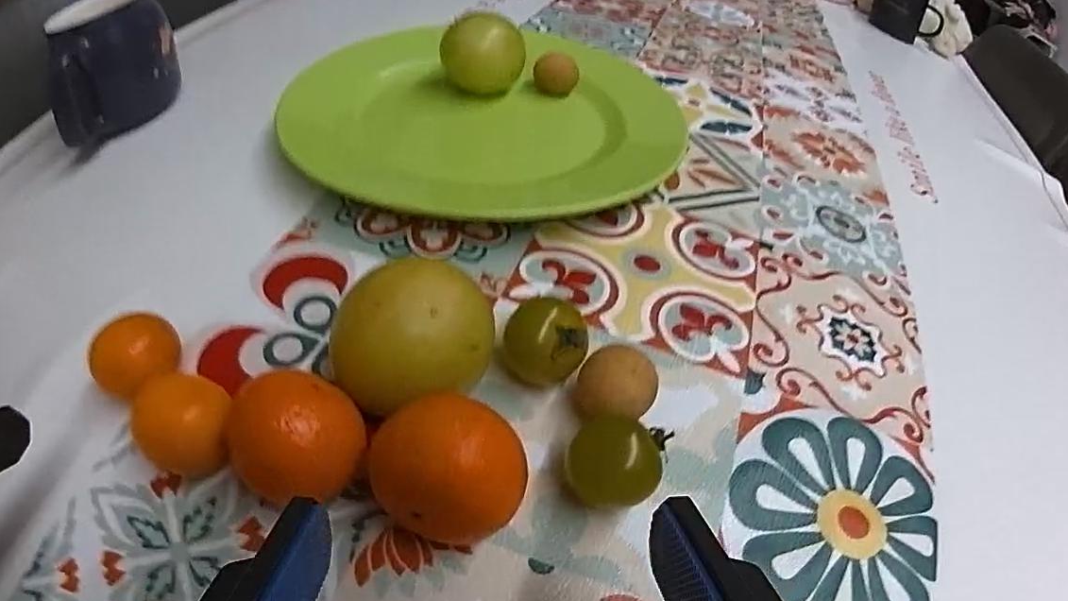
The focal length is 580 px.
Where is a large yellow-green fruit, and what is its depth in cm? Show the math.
Position in the image: (414, 333)
Endpoints: (328, 357), (492, 305)
Size in pixels = sqrt((492 - 328)^2 + (357 - 305)^2) = 172 px
Physical size ≈ 5.0 cm
Depth = focal length * physical size / size in pixels = 580 * 5.0 / 172 = 16.9 cm
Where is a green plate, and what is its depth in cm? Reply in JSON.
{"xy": [388, 150], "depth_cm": 27.8}
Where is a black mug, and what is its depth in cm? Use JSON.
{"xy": [903, 4], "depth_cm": 58.1}
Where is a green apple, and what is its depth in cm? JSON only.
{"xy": [483, 51], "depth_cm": 29.2}
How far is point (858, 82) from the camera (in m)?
0.442
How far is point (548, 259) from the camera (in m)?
0.239
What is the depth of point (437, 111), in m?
0.306
